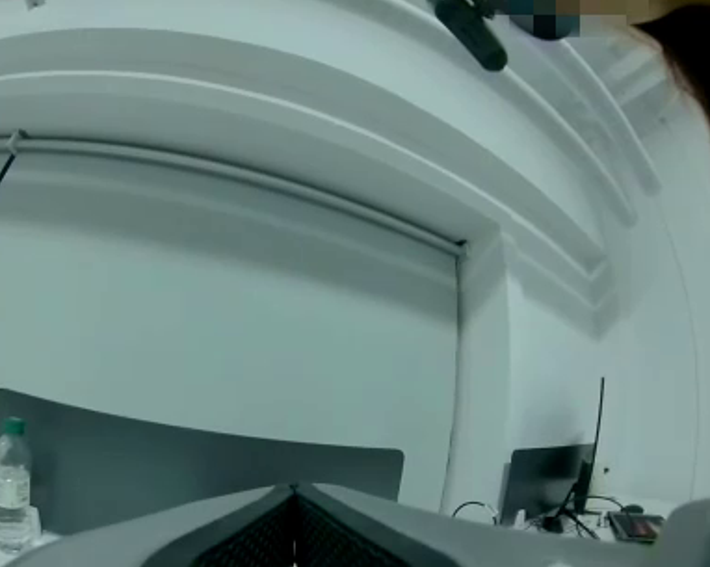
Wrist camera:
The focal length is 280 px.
Q1. Which one is farther, camera-wise: point (272,415) or point (367,121)?
A. point (272,415)
B. point (367,121)
A1. B. point (367,121)

Q2. Of the two, point (58,474) and point (528,238), which one is farther back?
A. point (58,474)
B. point (528,238)
A2. B. point (528,238)

Q3. how far is it point (419,190) to point (58,474)
A. 1.836 metres
B. 1.217 metres
A3. B. 1.217 metres

Q4. Guess how far point (419,190) is from the lens.
A. 0.212 metres
B. 0.462 metres
C. 1.005 metres
A4. C. 1.005 metres

Q5. Tell me which of point (235,110) and point (216,435) sits nearer to the lens.
A. point (216,435)
B. point (235,110)
A5. A. point (216,435)

